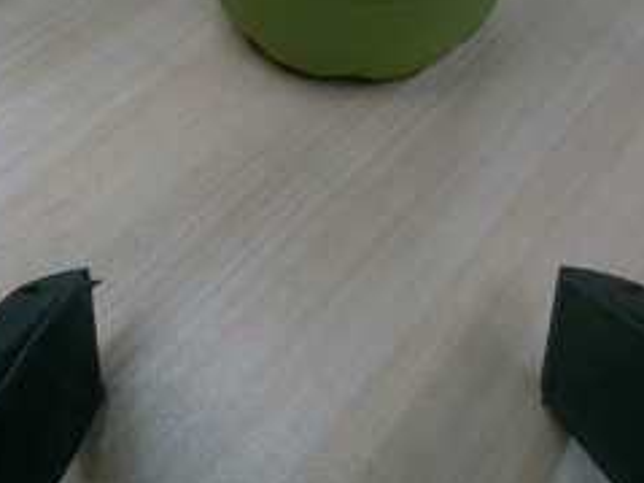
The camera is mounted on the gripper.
Q: I'd like the distance from the camera to pixel (20,209).
A: About 0.118 m.
Q: Distance of pixel (459,476) from camera < 0.2 m?
A: yes
Q: How far is pixel (254,322) located from pixel (63,111)?
A: Best guess: 0.070 m.
Q: I want to know how far pixel (569,441) is from the camera.
A: About 0.103 m from the camera.
Q: Give me the depth of pixel (569,468).
A: 0.101 m, roughly.
